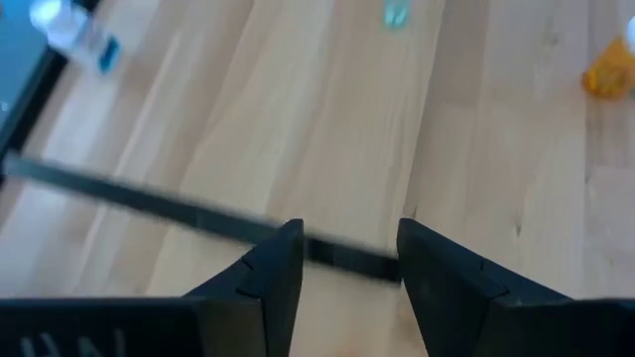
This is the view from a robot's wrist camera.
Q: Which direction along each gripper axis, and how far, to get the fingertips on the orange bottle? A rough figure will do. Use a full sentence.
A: Along the gripper's own axes, the orange bottle is offset from the fingertips by 0.24 metres right, 0.05 metres up and 0.20 metres forward.
